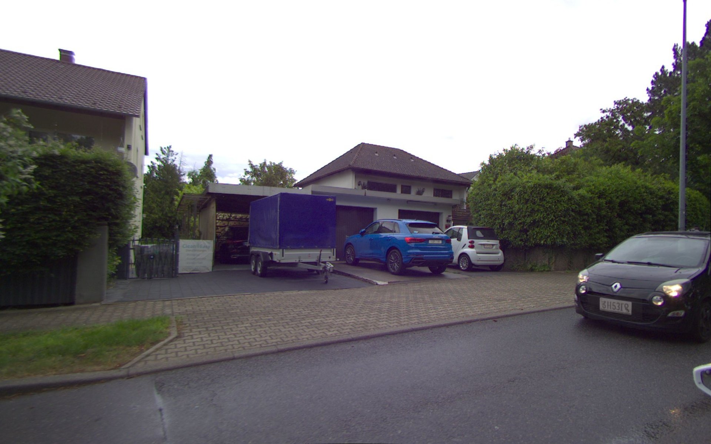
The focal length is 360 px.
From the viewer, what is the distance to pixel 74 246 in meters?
6.13

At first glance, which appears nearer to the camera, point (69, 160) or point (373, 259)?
point (69, 160)

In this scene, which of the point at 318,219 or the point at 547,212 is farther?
the point at 547,212

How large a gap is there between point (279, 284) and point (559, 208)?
9.54 m

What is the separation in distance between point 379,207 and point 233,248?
5894 mm

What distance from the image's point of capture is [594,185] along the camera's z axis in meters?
12.8

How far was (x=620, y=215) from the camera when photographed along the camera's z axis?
14.0 m

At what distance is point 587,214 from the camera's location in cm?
1272

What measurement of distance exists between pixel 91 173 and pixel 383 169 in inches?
818

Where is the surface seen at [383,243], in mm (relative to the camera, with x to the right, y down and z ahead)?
(754, 535, 10962)

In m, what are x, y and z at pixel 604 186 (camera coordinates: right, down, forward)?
(8.78, -1.32, 13.00)

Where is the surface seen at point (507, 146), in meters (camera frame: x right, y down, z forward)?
(6.09, -3.06, 14.89)

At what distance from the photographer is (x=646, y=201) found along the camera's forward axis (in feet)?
48.2

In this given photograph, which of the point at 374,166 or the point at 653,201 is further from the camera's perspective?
the point at 374,166

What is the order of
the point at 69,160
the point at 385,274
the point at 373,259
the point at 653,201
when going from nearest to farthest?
1. the point at 69,160
2. the point at 385,274
3. the point at 373,259
4. the point at 653,201

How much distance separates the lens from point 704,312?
5.23 m

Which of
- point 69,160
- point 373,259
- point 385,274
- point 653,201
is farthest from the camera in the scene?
point 653,201

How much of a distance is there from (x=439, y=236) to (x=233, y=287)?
5.77 metres

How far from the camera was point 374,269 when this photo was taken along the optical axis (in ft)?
35.4

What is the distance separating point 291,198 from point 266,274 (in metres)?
2.12

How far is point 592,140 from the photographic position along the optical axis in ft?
80.8

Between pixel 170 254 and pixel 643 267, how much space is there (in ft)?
36.0

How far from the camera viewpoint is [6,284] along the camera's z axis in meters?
5.83
